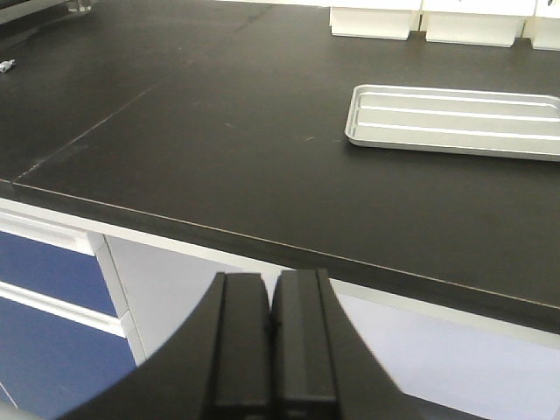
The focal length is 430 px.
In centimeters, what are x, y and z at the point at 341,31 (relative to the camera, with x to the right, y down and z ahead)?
(11.9, -28.2, 74.9)

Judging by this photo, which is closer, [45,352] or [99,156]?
[99,156]

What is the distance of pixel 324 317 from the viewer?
95mm

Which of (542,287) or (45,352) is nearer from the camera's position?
(542,287)

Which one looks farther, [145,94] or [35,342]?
[35,342]

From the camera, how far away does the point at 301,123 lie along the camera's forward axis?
488 mm

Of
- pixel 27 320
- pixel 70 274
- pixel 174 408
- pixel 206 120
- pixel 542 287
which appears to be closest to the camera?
pixel 174 408

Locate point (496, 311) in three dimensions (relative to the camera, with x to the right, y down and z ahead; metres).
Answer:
(0.151, 0.079, 0.296)

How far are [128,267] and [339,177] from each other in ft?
0.918

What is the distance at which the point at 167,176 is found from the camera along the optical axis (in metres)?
0.412

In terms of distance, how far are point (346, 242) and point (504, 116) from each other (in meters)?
0.280

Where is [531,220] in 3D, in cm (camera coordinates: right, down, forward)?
(20.4, 2.0, 34.3)

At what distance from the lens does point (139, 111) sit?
1.734 ft

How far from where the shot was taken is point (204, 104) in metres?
0.539

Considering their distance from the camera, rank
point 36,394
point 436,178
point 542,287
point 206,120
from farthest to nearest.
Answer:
point 36,394, point 206,120, point 436,178, point 542,287

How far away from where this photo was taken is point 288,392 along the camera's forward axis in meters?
0.074

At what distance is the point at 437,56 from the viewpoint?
0.651 metres

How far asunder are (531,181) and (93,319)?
559 mm

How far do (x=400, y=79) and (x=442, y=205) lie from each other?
280 mm

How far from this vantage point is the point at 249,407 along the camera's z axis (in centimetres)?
7.4

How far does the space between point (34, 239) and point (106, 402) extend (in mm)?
528

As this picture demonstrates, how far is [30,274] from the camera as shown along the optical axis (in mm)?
585

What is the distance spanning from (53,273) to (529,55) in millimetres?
737
